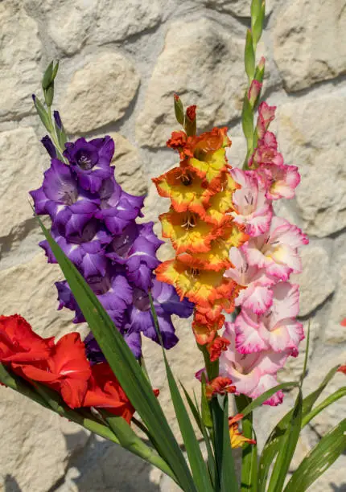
The red gladiolus flower at 62,370 measures 0.10m across.
The real-world length of the pink-edged white bloom at 251,368 comes to approximately 0.12m.
From the lens, the orange and yellow gladiolus is about 1.19m away.
